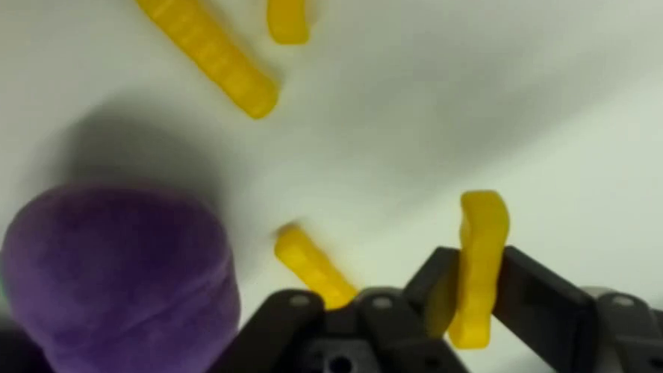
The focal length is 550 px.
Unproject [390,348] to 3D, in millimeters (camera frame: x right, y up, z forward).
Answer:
(11, -31, 103)

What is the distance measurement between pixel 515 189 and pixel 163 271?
0.132 metres

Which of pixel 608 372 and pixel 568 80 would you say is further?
pixel 568 80

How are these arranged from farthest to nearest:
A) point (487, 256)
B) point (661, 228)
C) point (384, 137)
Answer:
1. point (661, 228)
2. point (384, 137)
3. point (487, 256)

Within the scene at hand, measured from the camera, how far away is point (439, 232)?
22.0 cm

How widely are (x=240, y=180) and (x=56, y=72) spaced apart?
0.221 ft

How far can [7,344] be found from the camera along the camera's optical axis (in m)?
0.230

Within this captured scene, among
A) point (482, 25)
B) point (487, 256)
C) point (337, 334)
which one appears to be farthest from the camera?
point (482, 25)

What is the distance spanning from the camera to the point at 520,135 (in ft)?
0.645

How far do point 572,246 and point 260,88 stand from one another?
14.5 cm

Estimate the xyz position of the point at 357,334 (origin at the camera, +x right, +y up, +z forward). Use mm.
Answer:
(5, -31, 113)

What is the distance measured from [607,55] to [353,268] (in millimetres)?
124

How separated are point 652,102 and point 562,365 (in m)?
0.129

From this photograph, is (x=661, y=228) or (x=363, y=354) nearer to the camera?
(x=363, y=354)

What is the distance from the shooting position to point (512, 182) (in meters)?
0.208

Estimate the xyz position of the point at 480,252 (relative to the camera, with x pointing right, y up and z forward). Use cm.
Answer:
(4.1, -1.8, 14.6)

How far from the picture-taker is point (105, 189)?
0.539ft

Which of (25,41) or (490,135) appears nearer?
(25,41)

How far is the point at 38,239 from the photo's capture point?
0.155 m

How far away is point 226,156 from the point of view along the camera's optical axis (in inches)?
7.82

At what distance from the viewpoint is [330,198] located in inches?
8.24

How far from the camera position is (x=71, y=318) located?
0.507 feet

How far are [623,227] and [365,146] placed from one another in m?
0.116
